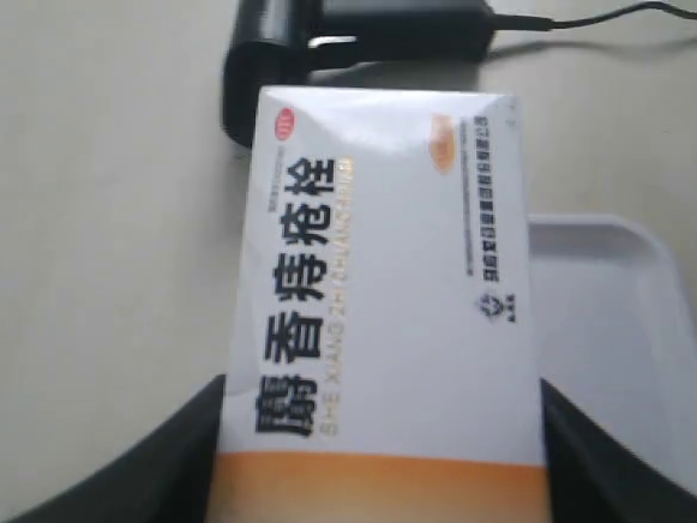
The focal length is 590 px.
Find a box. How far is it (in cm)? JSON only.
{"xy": [384, 277], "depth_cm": 10.4}
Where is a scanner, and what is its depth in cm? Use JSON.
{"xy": [358, 36], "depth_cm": 32.7}
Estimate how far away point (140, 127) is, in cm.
31.3
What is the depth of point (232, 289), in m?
0.273
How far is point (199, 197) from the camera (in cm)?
29.5
